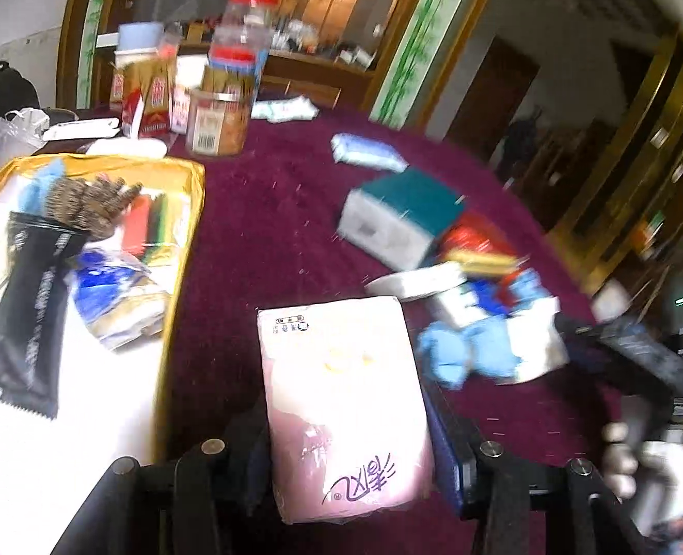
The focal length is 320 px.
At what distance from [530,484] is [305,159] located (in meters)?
0.431

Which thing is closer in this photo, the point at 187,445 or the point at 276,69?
the point at 187,445

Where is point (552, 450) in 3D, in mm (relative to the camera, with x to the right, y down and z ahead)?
(174, 139, 190)

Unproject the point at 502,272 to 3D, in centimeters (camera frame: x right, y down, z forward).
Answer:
(15.5, -0.7, 27.9)

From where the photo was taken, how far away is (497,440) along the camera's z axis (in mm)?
187

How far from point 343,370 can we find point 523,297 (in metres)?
0.221

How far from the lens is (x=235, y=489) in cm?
6.1

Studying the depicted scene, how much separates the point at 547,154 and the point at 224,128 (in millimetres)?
3458

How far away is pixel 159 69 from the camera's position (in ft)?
0.982

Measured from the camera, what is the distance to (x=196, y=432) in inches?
5.46

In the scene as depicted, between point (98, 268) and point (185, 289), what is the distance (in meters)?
0.068

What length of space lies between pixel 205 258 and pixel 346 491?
20.3 centimetres

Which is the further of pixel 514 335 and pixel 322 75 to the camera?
pixel 322 75

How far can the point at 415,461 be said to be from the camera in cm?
8.4

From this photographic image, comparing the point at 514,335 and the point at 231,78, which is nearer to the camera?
the point at 514,335

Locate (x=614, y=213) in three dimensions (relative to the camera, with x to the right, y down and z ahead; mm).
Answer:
(1757, -464, 1466)

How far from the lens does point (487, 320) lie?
227 millimetres

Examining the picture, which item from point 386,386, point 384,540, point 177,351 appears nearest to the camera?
point 386,386

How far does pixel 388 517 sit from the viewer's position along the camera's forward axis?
0.435 ft

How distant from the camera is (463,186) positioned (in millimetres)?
574

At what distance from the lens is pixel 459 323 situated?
0.776ft

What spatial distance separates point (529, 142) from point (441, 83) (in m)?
2.077

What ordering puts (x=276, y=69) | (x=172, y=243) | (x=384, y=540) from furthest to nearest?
1. (x=276, y=69)
2. (x=172, y=243)
3. (x=384, y=540)
